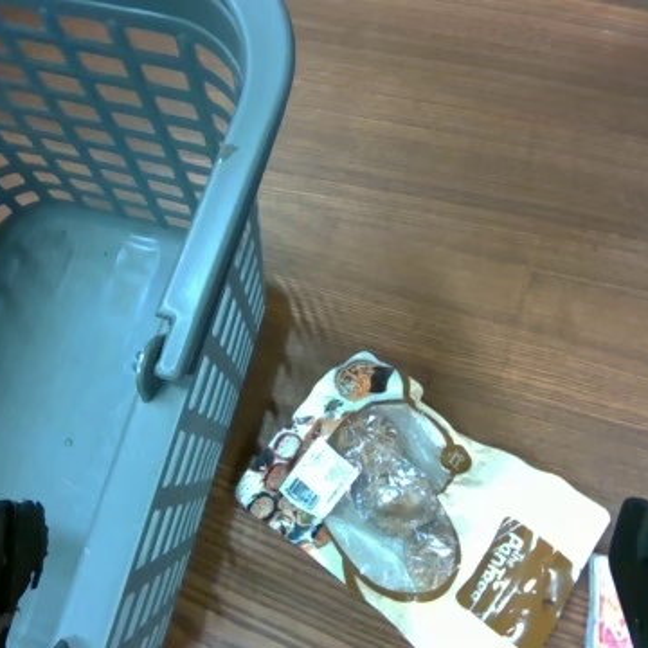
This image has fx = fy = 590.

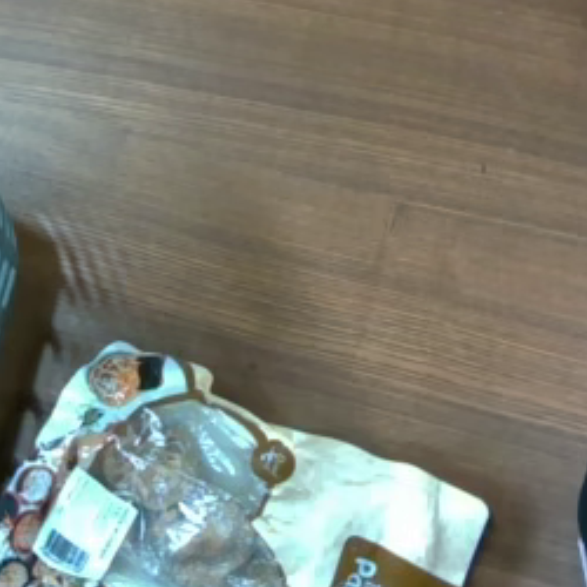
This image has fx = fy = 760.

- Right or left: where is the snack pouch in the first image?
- Right.
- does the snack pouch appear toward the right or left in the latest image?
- Left.
